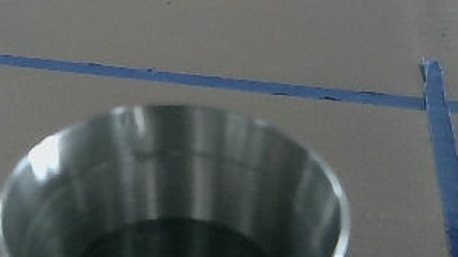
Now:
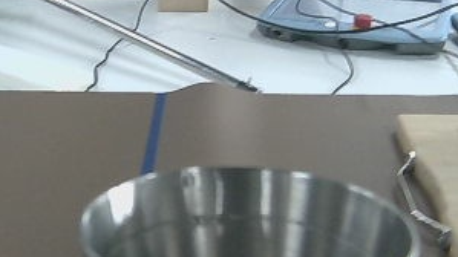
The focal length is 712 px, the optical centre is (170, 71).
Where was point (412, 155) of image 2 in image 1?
out of view
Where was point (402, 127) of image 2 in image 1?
out of view
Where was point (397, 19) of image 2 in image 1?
out of view
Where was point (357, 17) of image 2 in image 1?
out of view
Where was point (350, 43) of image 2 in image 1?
out of view
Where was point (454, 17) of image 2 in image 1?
out of view
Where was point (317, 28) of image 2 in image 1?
out of view
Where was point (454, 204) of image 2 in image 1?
out of view
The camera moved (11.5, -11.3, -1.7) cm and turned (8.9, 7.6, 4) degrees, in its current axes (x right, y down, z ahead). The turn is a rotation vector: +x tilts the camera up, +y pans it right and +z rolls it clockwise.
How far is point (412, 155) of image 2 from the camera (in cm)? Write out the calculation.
In image 1: out of view, so can't triangulate
Depth by eye ~ 56.7 cm
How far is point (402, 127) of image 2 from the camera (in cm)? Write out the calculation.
In image 1: out of view, so can't triangulate
Depth by eye ~ 60.7 cm
